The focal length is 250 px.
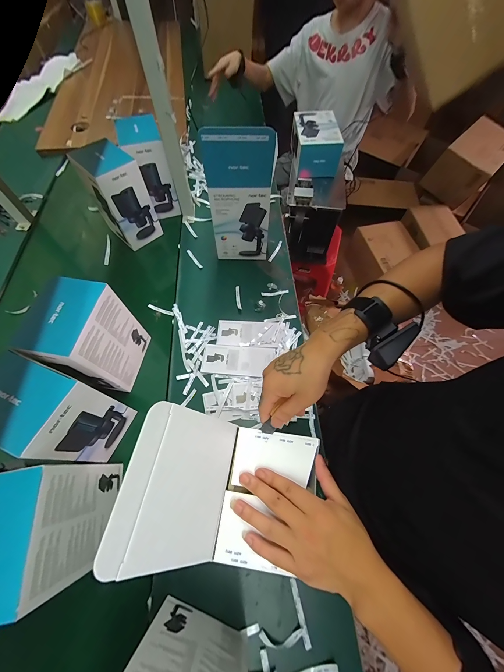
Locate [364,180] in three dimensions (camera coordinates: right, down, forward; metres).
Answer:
(0.810, -1.113, 1.796)

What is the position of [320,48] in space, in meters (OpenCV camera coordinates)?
(0.273, -1.149, 1.001)

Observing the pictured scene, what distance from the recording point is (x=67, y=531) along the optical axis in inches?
13.87

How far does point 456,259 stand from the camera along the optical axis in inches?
11.52

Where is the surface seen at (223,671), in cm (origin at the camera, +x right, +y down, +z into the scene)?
(-3.6, 42.9, 32.0)

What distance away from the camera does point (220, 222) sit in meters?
0.663

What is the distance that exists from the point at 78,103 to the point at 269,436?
5.437ft

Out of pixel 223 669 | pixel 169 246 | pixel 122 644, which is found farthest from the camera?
pixel 169 246

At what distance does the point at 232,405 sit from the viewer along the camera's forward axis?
57.9cm

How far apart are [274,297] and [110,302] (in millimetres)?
420

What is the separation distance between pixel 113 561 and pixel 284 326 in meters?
0.553

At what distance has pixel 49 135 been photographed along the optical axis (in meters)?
1.053

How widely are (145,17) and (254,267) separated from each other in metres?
0.542

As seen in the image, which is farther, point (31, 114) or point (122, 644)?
point (31, 114)

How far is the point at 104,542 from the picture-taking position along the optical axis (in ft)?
0.674

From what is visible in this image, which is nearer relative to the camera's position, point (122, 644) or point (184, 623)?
point (184, 623)

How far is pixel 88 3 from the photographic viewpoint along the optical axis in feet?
5.326

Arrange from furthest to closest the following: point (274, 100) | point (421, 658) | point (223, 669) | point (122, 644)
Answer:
point (274, 100), point (122, 644), point (223, 669), point (421, 658)

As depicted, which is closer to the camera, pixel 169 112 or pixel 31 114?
pixel 169 112

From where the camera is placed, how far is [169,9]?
65.38 inches

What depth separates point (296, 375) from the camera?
1.009 ft

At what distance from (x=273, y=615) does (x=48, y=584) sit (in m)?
0.356

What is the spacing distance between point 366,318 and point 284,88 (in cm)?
140.2
